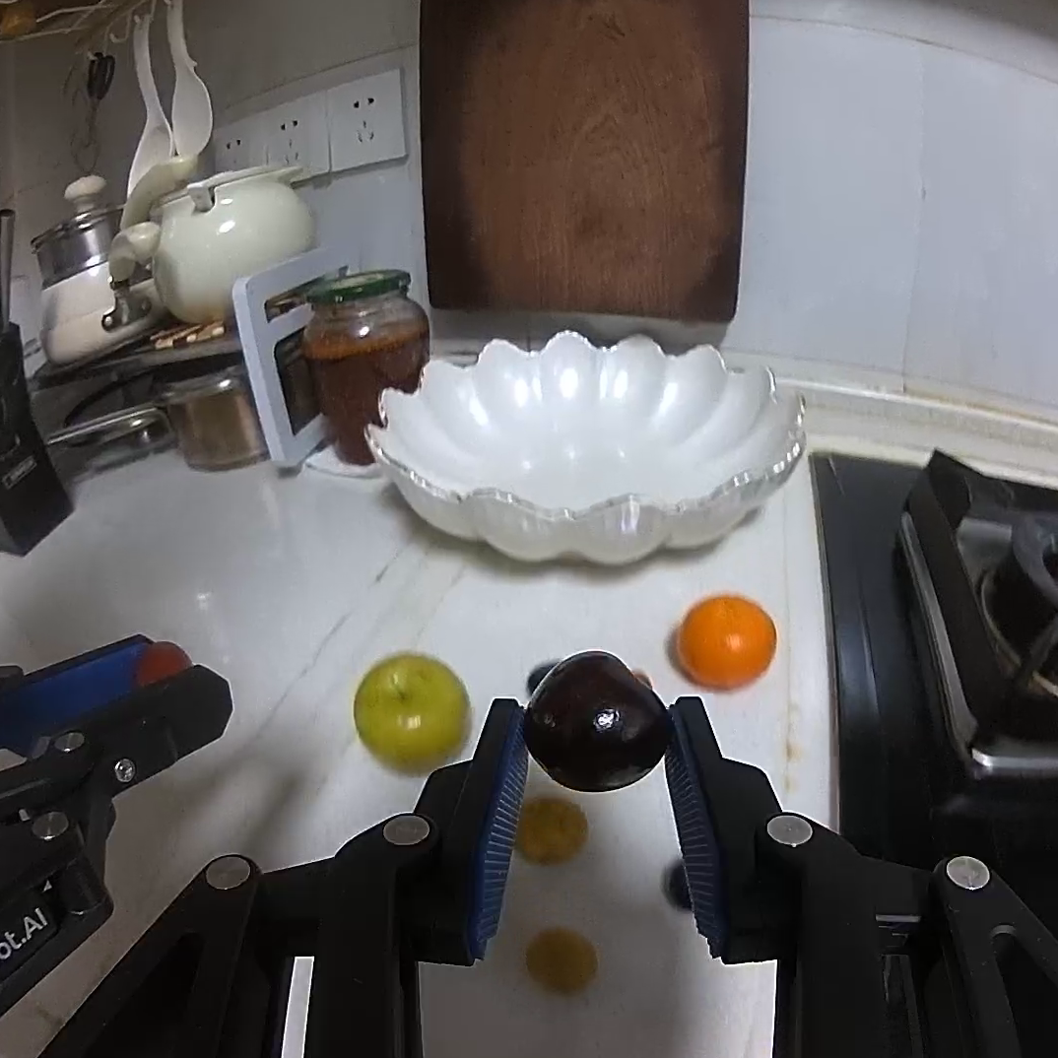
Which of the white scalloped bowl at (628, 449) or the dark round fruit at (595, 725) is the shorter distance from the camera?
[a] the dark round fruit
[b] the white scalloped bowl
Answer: [a]
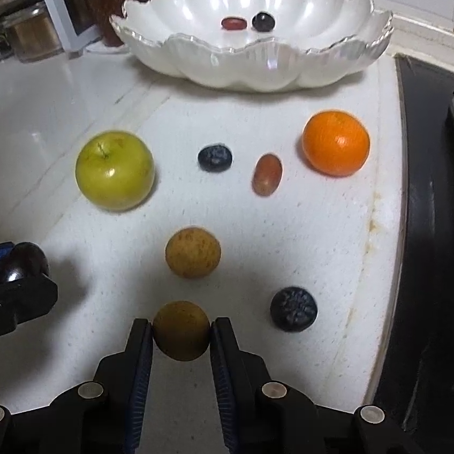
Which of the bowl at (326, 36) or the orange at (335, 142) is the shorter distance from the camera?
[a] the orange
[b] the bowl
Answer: [a]
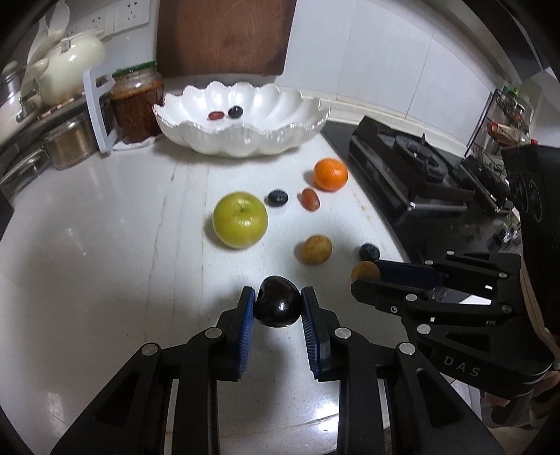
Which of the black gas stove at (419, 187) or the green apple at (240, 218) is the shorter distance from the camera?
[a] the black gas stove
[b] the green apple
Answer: [b]
